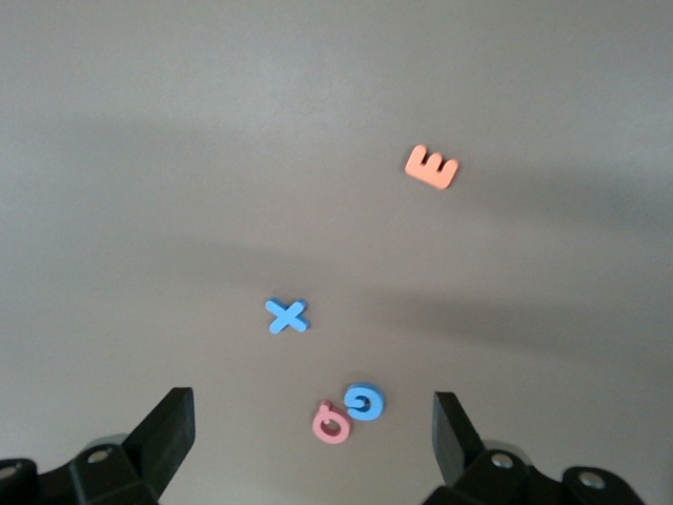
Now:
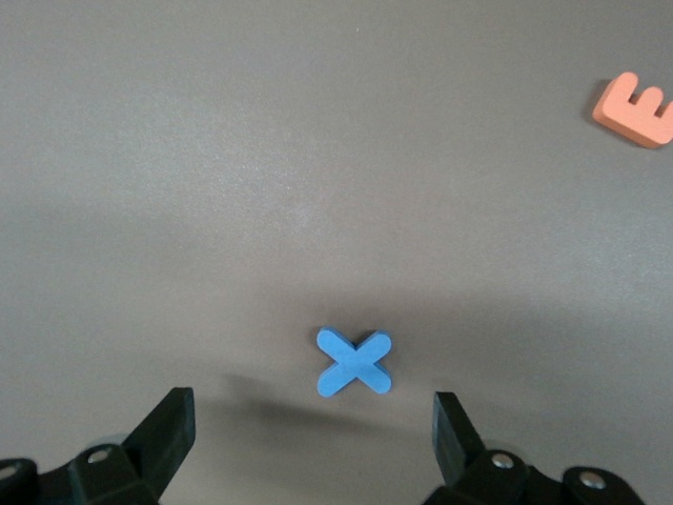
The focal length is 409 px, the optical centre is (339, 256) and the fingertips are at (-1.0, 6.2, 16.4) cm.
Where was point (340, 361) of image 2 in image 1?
[278, 316]
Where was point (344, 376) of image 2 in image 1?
[281, 323]
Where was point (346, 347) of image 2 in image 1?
[281, 309]
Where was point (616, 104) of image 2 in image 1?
[413, 165]
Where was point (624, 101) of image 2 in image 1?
[418, 163]
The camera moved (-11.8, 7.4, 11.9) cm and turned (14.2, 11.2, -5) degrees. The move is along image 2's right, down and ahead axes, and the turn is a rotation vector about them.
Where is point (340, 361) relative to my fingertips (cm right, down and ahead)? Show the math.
In image 1: (278, 316)
Lens distortion: small
Corrected for the turn = (278, 316) rotated by (-14.2, -11.2, 5) degrees = (174, 422)
Shift in x = 174 - 340 = -166 px
Pixels from centre = 174 - 339 = -165 px
Depth = (focal length * move right - pixels from centre * move ahead) / shift = (409 * (-11.8) - (-165) * 11.9) / (-166) = (-4826.2 - (-1963.5)) / (-166) = -2862.7 / (-166) = 17.2 cm
Right of the camera = (x - centre x) * depth / focal length = (340 - 339) * 17.2 / 409 = 0.0 cm
Down from the camera = (y - centre y) * depth / focal length = (361 - 256) * 17.2 / 409 = 4.4 cm
From the fingertips = (right, down, depth) - fingertips = (0.0, 4.4, 17.2) - (-1.0, 6.2, 16.4) = (1.0, -1.8, 0.8) cm
Between the fingers? maybe
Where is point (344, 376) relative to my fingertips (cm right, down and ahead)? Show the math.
In image 1: (281, 323)
Lens distortion: small
Corrected for the turn = (281, 323) rotated by (-14.2, -11.2, 5) degrees = (176, 431)
Shift in x = 176 - 344 = -168 px
Pixels from centre = 176 - 339 = -163 px
Depth = (focal length * move right - pixels from centre * move ahead) / shift = (409 * (-11.8) - (-163) * 11.9) / (-168) = (-4826.2 - (-1939.7)) / (-168) = -2886.5 / (-168) = 17.2 cm
Right of the camera = (x - centre x) * depth / focal length = (344 - 339) * 17.2 / 409 = 0.2 cm
Down from the camera = (y - centre y) * depth / focal length = (376 - 256) * 17.2 / 409 = 5.0 cm
From the fingertips = (right, down, depth) - fingertips = (0.2, 5.0, 17.2) - (-1.0, 6.2, 16.4) = (1.2, -1.2, 0.8) cm
Between the fingers? maybe
